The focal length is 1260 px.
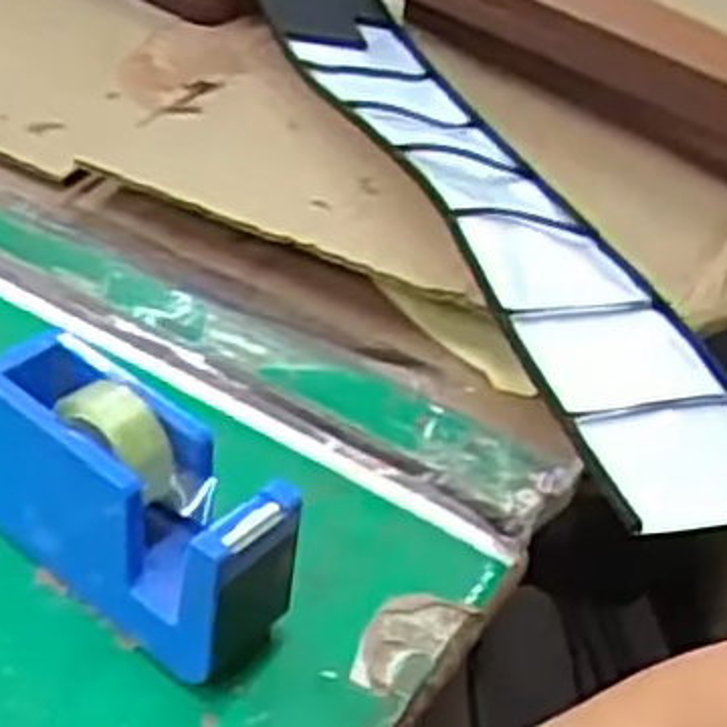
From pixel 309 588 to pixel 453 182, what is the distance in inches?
10.06

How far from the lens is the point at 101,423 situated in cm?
44.7

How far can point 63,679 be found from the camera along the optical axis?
45.1 centimetres

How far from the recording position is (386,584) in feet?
1.654

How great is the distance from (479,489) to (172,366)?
154 millimetres

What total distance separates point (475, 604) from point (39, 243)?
0.297m

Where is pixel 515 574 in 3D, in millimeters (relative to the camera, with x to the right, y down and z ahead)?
(63, 87, 521)

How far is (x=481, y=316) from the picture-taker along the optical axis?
594 millimetres

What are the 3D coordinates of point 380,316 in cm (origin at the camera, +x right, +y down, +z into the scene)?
(0.8, -2.3, 61.5)

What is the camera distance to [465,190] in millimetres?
662

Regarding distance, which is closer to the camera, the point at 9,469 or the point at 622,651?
the point at 9,469

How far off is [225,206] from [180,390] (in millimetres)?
101

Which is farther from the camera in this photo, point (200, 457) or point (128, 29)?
point (128, 29)

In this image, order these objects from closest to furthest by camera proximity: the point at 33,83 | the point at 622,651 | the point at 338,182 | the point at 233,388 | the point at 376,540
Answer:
the point at 376,540
the point at 233,388
the point at 338,182
the point at 33,83
the point at 622,651

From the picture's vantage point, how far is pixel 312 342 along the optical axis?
0.605 m

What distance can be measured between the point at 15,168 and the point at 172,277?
118 millimetres

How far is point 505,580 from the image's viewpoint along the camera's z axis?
517mm

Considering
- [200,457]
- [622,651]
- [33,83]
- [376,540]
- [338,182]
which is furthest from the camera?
[622,651]

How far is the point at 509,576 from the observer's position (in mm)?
517

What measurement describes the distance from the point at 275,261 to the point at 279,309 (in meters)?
0.027

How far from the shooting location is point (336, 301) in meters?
0.623

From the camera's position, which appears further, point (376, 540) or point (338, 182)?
point (338, 182)

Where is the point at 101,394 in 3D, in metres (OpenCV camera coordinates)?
(-0.094, 0.011, 0.450)
